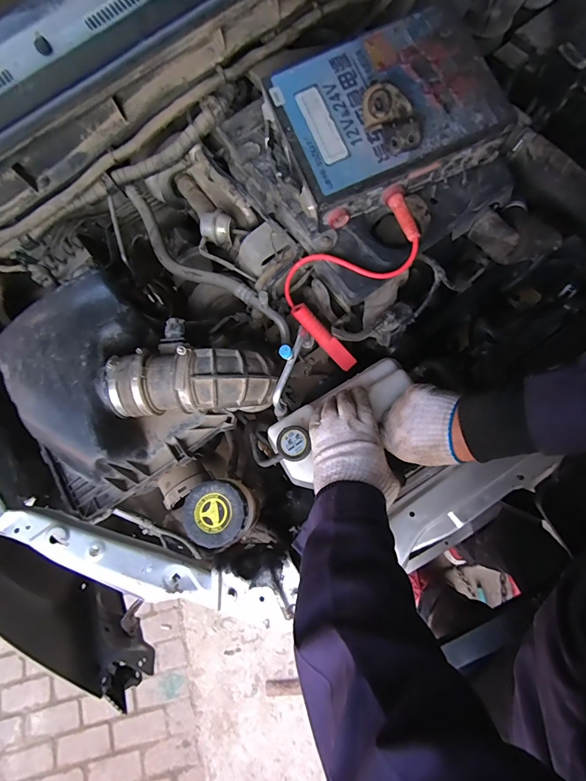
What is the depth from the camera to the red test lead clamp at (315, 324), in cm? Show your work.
Edges: (399, 187), (313, 339)
Actual size across the line of sight ~ 27.1 cm
Apparent size = sqrt((399 - 313)**2 + (339 - 187)**2) = 175 px
Focal length ~ 370 px
Depth = focal length * actual size / apparent size = 370 * 27.1 / 175 = 57.3 cm
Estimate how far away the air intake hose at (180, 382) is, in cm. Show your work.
Edges: (105, 383), (276, 376)
Actual size across the line of sight ~ 24.4 cm
Apparent size = sqrt((276 - 105)**2 + (383 - 376)**2) = 171 px
Depth = focal length * actual size / apparent size = 370 * 24.4 / 171 = 52.8 cm
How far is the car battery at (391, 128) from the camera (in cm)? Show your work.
Edges: (291, 155), (490, 69)
Actual size across the line of sight ~ 31.8 cm
Apparent size = sqrt((490 - 291)**2 + (155 - 69)**2) = 217 px
Depth = focal length * actual size / apparent size = 370 * 31.8 / 217 = 54.2 cm
